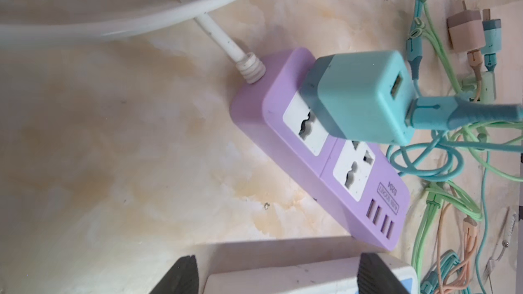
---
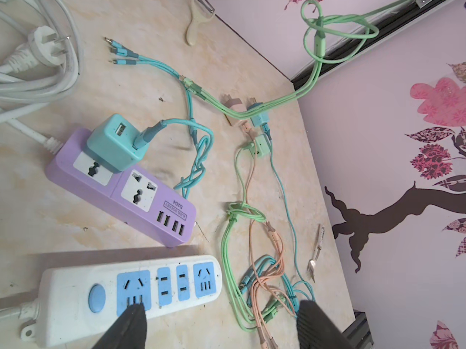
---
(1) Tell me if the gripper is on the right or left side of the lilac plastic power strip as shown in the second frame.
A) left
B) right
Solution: B
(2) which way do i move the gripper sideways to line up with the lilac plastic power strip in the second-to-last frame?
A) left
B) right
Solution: B
